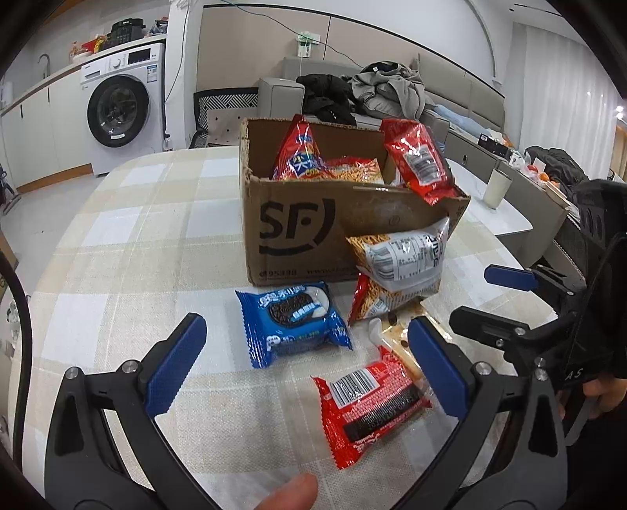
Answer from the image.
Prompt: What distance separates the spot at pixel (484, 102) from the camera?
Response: 96 in

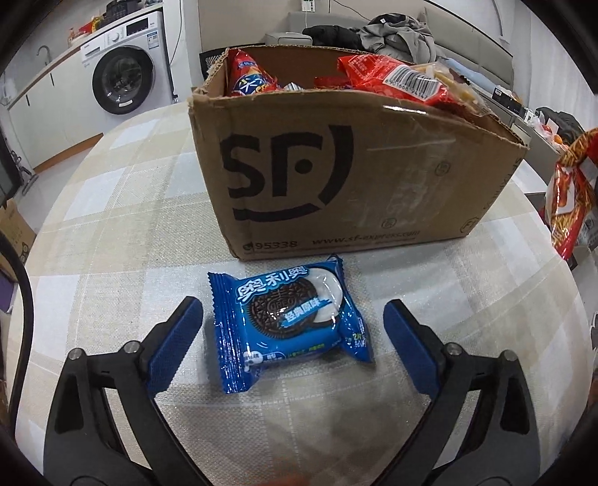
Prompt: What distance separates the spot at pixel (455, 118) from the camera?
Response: 3 in

